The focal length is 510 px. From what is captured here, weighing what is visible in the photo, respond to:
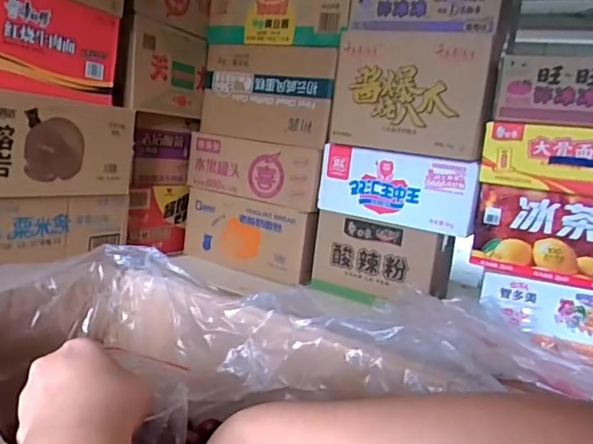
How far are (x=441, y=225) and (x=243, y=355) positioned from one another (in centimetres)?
90.1

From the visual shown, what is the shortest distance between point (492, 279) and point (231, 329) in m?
0.901

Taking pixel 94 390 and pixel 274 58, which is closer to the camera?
pixel 94 390

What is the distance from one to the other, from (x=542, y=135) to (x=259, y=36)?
88.0 cm

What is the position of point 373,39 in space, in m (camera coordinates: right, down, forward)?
(0.202, -0.479, 1.354)

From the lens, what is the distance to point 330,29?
4.929 feet

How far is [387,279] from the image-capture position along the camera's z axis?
4.663 ft

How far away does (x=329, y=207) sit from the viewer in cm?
149.1

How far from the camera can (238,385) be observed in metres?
0.564

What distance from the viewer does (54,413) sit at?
0.262 meters

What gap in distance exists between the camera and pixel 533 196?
1.259m

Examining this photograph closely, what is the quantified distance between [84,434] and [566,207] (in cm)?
124.5

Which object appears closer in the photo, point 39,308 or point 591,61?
point 39,308

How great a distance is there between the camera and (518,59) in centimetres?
121.8

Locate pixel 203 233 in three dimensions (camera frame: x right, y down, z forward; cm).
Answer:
(-30.3, 3.8, 167.2)

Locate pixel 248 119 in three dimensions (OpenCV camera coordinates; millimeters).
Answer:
(-152, -325, 1641)

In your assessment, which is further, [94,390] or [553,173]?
[553,173]

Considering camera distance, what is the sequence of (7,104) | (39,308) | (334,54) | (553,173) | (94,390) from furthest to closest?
(334,54)
(553,173)
(7,104)
(39,308)
(94,390)

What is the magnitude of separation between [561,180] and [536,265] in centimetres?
22.1

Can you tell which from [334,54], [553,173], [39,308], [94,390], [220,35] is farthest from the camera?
[220,35]

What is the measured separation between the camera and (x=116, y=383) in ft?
0.987

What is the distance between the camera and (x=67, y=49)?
3.965 feet

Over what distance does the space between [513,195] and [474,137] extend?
181mm
